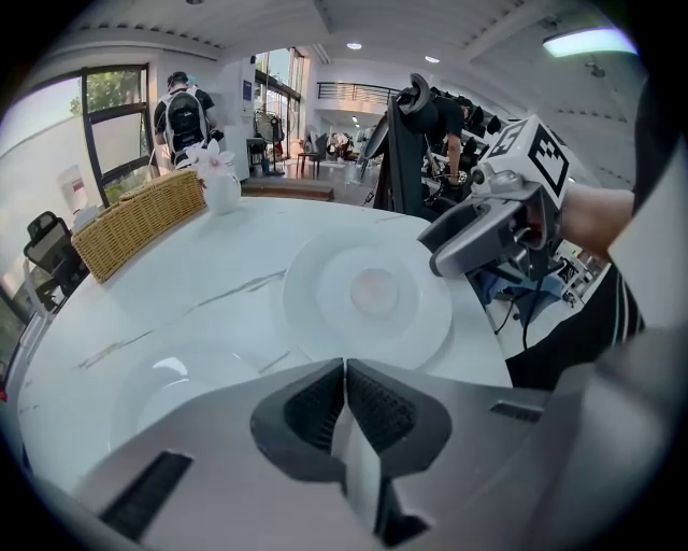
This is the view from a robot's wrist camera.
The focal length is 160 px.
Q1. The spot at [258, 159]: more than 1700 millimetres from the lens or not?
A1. Yes

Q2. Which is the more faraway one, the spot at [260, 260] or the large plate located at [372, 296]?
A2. spot at [260, 260]

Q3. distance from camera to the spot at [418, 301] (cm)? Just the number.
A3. 14.5

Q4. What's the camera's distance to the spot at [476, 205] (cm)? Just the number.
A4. 14.4

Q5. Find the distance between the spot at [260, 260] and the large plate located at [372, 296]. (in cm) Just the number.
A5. 14.2

